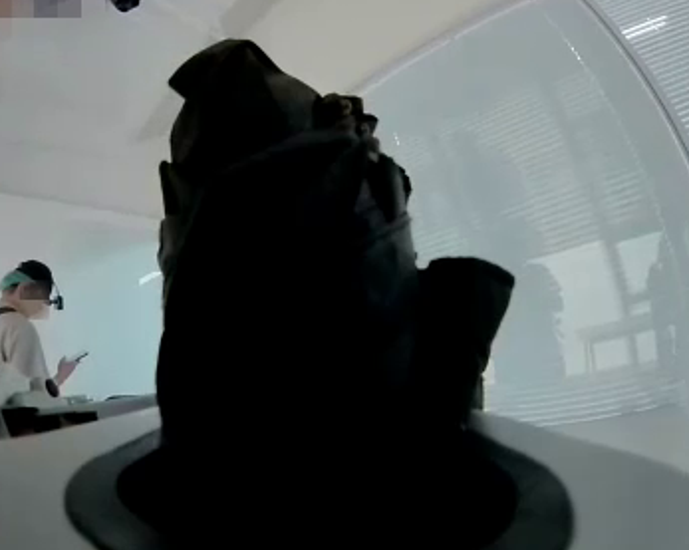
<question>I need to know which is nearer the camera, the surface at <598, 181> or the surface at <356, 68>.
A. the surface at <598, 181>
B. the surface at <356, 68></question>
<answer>A</answer>
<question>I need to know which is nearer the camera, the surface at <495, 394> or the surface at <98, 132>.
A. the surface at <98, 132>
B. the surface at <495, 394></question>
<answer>B</answer>
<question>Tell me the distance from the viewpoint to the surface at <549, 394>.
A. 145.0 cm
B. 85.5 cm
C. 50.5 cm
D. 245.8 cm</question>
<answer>B</answer>
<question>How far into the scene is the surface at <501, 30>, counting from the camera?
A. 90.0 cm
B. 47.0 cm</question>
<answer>A</answer>
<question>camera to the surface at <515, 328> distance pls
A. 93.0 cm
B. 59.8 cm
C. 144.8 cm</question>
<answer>A</answer>
